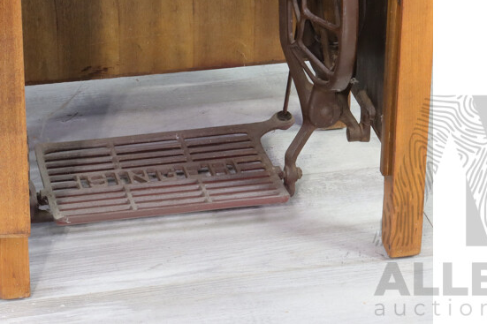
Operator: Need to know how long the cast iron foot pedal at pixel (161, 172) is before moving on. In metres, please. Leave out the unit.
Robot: 0.37
